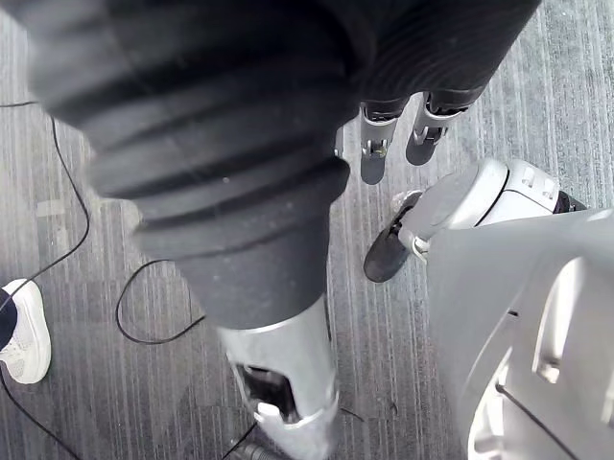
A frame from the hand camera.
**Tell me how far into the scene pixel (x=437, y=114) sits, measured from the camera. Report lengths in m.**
I'd estimate 0.151 metres.

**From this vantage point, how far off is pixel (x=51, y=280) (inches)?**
Somewhere near 31.3 inches.

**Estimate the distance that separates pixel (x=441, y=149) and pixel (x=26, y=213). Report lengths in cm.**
109.2 centimetres or so.

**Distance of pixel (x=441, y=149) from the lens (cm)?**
About 57.1 centimetres.

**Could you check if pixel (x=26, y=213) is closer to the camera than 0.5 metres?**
no

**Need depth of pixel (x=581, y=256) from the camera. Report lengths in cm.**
8.5 centimetres or so.

